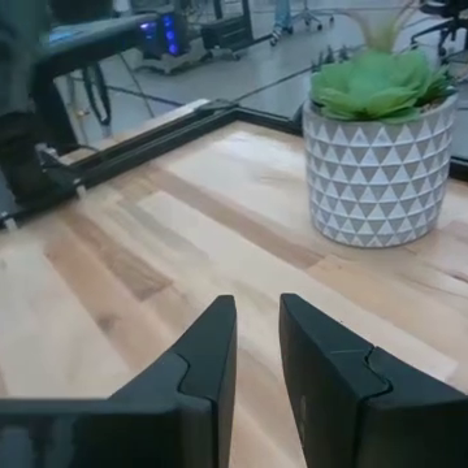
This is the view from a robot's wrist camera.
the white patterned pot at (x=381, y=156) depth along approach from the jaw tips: 10.0 inches.
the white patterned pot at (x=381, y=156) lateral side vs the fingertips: Right.
